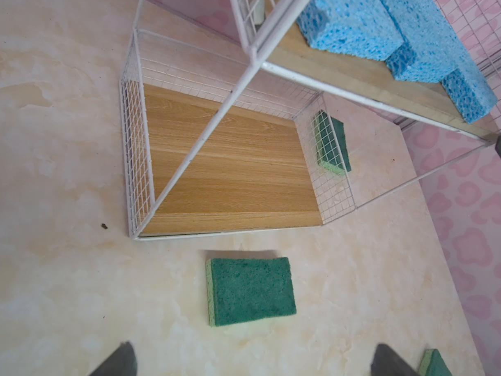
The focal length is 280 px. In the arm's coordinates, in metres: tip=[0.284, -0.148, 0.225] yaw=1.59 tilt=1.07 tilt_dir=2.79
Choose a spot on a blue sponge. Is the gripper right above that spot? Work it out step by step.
Blue sponge: pixel (345, 23)
Where the gripper would land: (124, 358)
Error right in the picture ≈ 0.017 m
Error up in the picture ≈ 0.126 m
Picture right, in the arm's axes = (cos(yaw), sin(yaw)) = (cos(1.59), sin(1.59)) = (-0.019, 1.000)
Picture up, in the arm's axes = (-sin(yaw), cos(yaw)) = (-1.000, -0.019)
Move = error right × picture right + error up × picture up = 0.017 × (-0.019, 1.000) + 0.126 × (-1.000, -0.019) = (-0.126, 0.015) m
Target = tip + move = (0.284, -0.148) + (-0.126, 0.015) = (0.158, -0.133) m
Length of the move = √((-0.126)² + 0.015²) = 0.127 m
Lined up (within 0.02 m)? 0.127 ≥ 0.02, so no
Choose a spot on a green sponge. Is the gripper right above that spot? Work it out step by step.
Green sponge: pixel (249, 285)
Where the gripper would land: (124, 358)
Error right in the picture ≈ 0.123 m
Error up in the picture ≈ 0.072 m
Picture right, in the arm's axes = (cos(yaw), sin(yaw)) = (cos(1.59), sin(1.59)) = (-0.019, 1.000)
Picture up, in the arm's axes = (-sin(yaw), cos(yaw)) = (-1.000, -0.019)
Move = error right × picture right + error up × picture up = 0.123 × (-0.019, 1.000) + 0.072 × (-1.000, -0.019) = (-0.074, 0.122) m
Target = tip + move = (0.284, -0.148) + (-0.074, 0.122) = (0.210, -0.026) m
Length of the move = √((-0.074)² + 0.122²) = 0.143 m
Lined up (within 0.02 m)? 0.143 ≥ 0.02, so no
